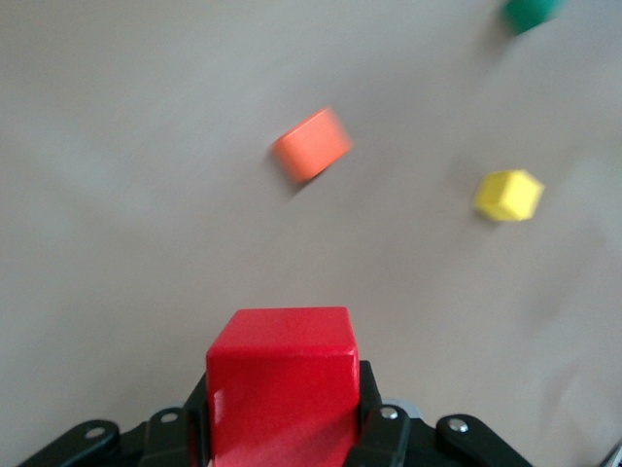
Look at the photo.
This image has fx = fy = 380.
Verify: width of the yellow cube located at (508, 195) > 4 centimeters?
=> yes
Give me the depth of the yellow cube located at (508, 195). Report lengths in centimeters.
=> 47.0 centimeters.
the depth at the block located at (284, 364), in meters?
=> Close to 0.123 meters.
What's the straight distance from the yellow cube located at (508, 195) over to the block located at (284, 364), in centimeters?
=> ~44.1 centimeters
